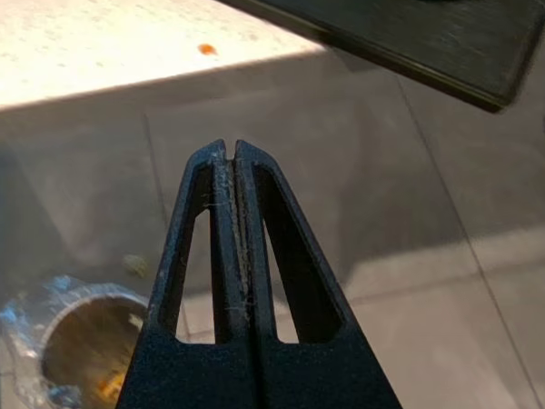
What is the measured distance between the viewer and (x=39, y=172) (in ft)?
3.994

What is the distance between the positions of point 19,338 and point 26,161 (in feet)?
1.814

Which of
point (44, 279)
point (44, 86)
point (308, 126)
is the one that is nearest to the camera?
point (44, 86)

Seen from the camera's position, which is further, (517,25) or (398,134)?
(398,134)

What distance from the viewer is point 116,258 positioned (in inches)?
45.91

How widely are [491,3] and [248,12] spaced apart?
16.8 cm

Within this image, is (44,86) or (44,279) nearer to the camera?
(44,86)

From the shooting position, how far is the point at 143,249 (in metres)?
1.181

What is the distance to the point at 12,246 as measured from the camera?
1.139 m

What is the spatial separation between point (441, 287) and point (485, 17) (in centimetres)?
87.4

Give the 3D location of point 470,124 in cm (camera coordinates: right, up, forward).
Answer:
(43.2, 18.0, 139.5)

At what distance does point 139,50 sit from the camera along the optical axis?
0.393m

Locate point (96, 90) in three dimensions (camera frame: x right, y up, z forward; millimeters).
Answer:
(-116, 75, 377)

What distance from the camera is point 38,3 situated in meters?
0.403

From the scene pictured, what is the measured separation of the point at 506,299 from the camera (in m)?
1.233

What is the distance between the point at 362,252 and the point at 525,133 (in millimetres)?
479

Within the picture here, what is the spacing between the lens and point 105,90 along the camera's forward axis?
37.9cm

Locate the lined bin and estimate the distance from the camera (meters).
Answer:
(80, 353), 0.872 meters
